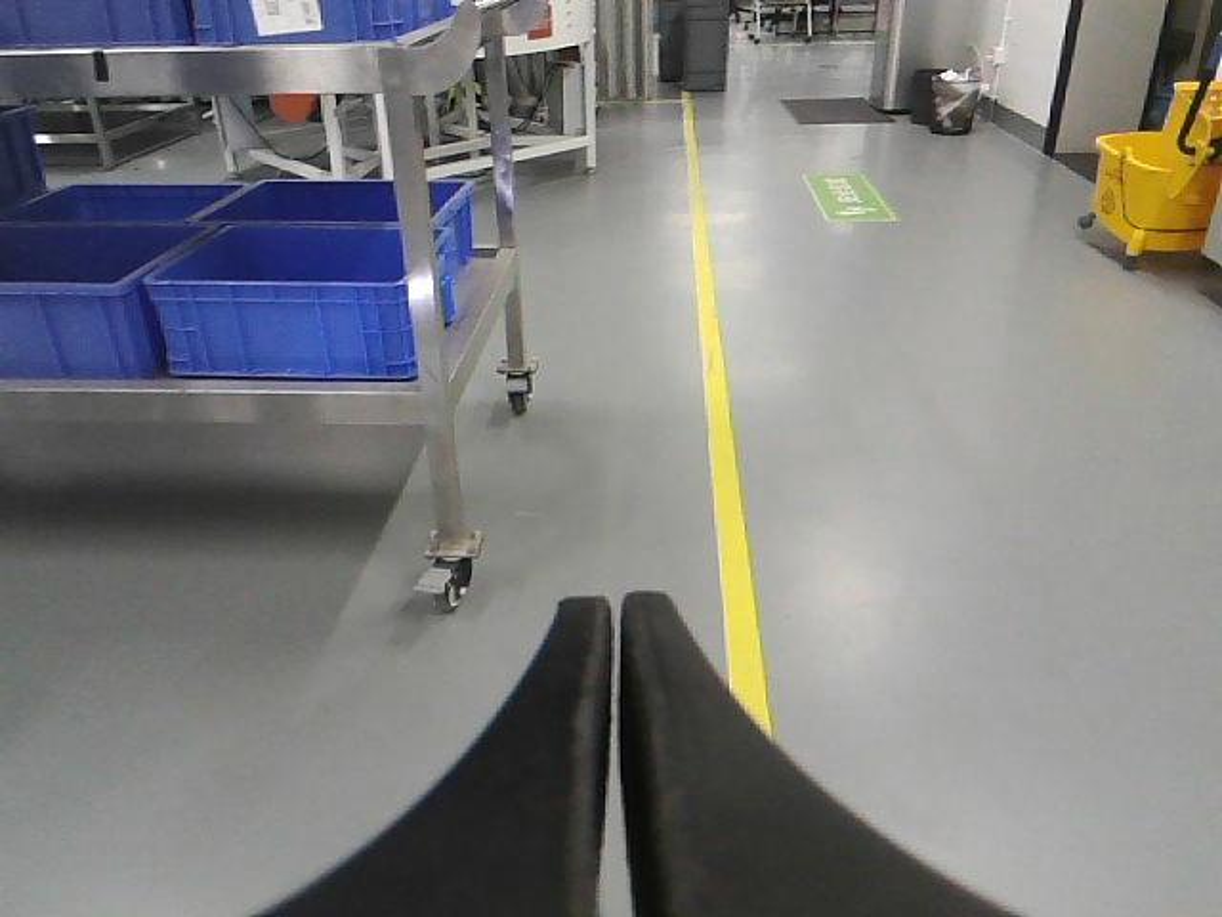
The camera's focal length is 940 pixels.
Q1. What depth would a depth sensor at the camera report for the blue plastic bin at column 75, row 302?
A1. Approx. 1.460 meters.

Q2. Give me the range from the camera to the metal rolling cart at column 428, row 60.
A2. Approx. 1.205 meters.

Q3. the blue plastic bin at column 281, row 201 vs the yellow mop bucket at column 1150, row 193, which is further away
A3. The yellow mop bucket.

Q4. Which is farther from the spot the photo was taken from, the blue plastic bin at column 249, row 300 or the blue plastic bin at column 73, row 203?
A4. The blue plastic bin at column 73, row 203.

